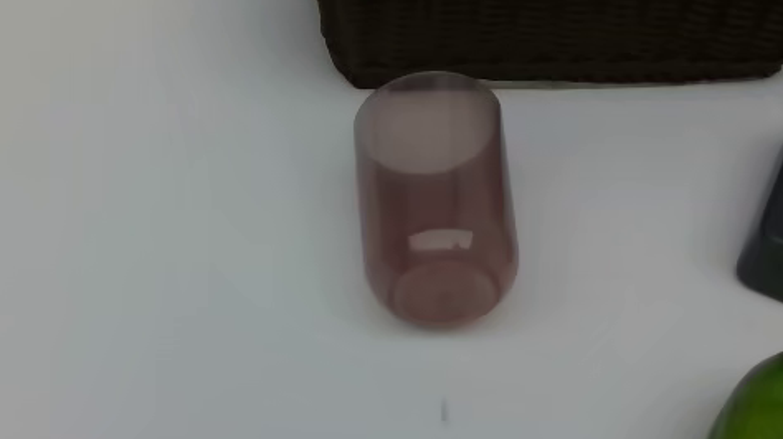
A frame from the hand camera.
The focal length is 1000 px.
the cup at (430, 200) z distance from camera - 0.40 meters
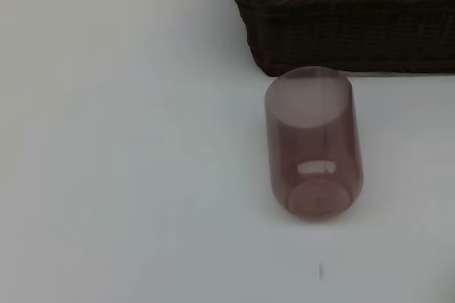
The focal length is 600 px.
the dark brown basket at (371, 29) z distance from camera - 0.46 meters
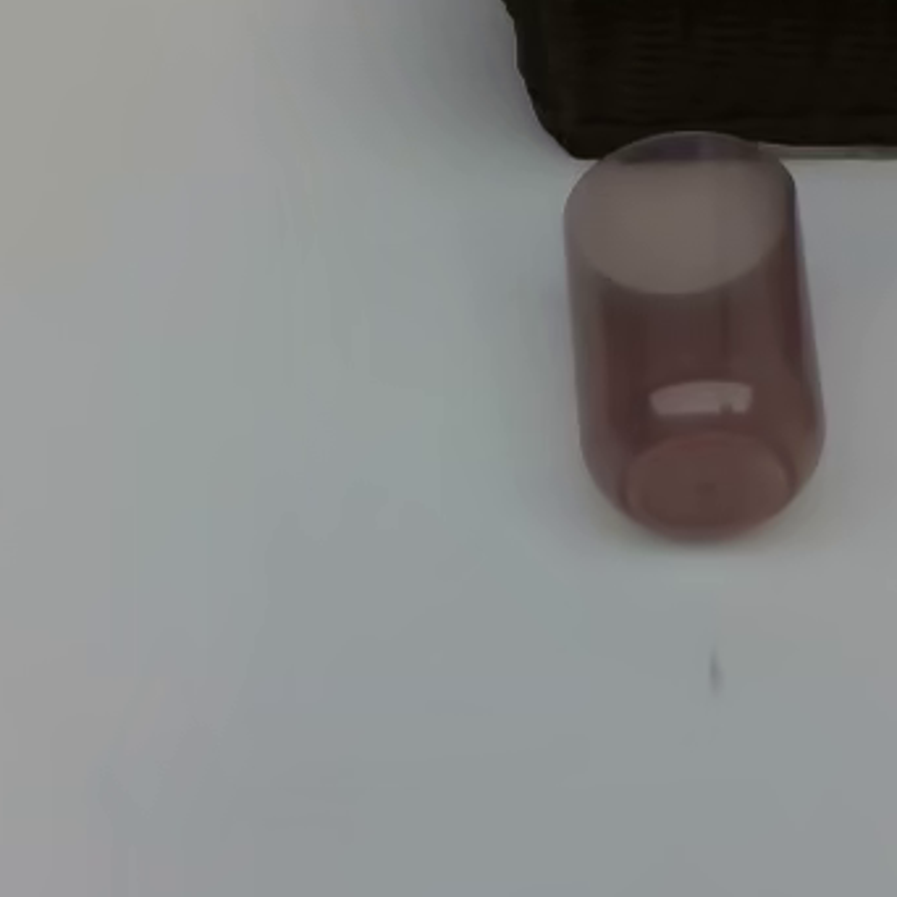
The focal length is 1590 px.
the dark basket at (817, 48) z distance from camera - 0.46 meters
